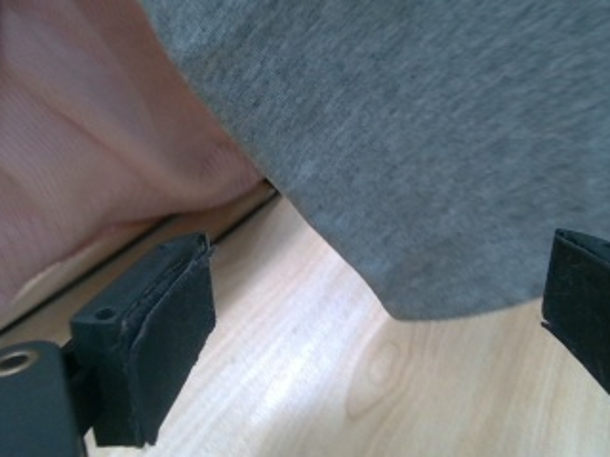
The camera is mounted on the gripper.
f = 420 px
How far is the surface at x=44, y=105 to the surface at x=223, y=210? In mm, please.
130 mm.

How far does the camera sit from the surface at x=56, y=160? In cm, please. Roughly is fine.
15 cm.

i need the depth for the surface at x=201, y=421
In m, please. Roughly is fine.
0.18 m.

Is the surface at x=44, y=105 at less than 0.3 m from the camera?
Yep.

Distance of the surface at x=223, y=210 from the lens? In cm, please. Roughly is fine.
26 cm.

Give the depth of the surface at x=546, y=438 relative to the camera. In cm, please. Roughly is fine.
18 cm.

